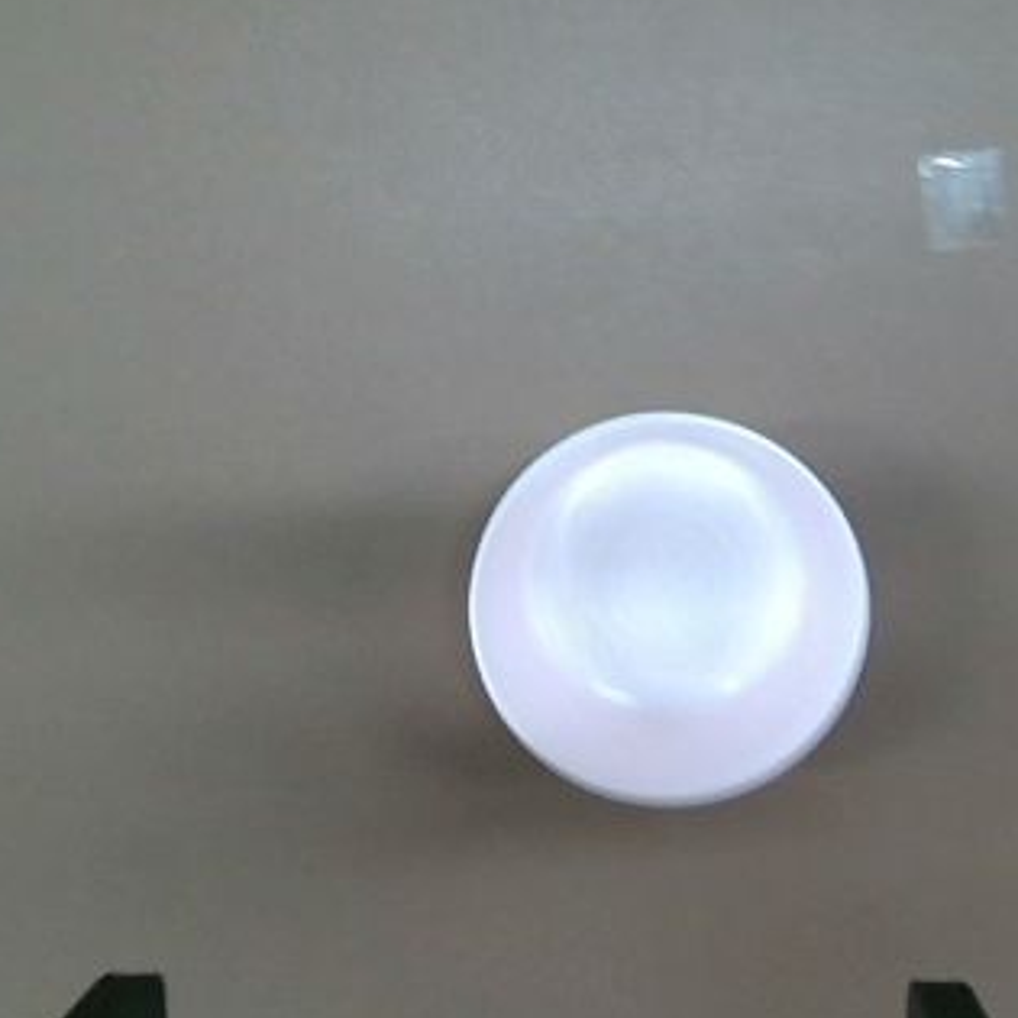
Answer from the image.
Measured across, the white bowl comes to 4.9 inches.
